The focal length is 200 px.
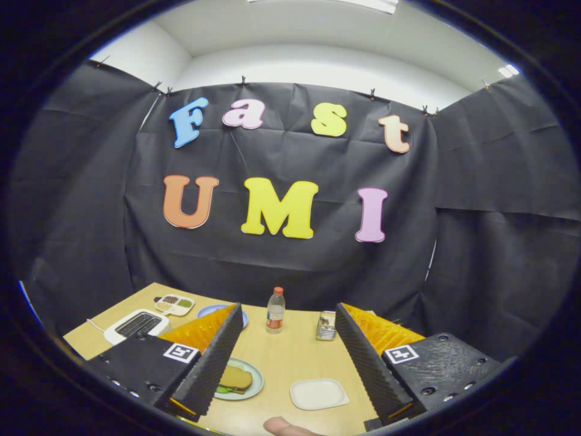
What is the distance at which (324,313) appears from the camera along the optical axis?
659 millimetres

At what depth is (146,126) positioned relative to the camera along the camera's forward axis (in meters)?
0.867

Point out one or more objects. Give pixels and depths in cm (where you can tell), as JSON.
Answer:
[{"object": "white divided dish", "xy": [175, 304], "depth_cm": 65.7}, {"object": "small metal tin", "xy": [326, 326], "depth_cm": 60.4}, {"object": "round pale-green plate", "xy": [255, 383]}, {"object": "pale wooden table", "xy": [288, 357], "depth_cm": 47.4}, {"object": "blue plate", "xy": [210, 310]}, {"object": "white two-slot toaster", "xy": [137, 325]}]

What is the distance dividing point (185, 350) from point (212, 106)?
4.165 feet

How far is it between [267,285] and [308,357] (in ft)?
1.721

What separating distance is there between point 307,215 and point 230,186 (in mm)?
421

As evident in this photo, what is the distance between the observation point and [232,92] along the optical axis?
91.0 centimetres

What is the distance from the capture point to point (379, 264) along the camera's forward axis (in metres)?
0.930

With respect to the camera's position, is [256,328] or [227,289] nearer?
[256,328]

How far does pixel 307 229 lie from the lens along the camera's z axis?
95.1 centimetres

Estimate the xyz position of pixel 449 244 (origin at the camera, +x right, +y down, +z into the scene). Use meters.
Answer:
(0.796, 0.147, 0.724)

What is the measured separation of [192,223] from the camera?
0.931m

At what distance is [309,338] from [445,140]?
1.283 metres

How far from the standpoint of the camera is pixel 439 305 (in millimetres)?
669

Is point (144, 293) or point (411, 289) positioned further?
point (411, 289)

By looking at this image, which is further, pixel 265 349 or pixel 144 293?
pixel 144 293

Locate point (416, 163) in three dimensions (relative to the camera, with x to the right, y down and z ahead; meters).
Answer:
(0.675, -0.340, 0.853)

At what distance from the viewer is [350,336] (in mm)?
101
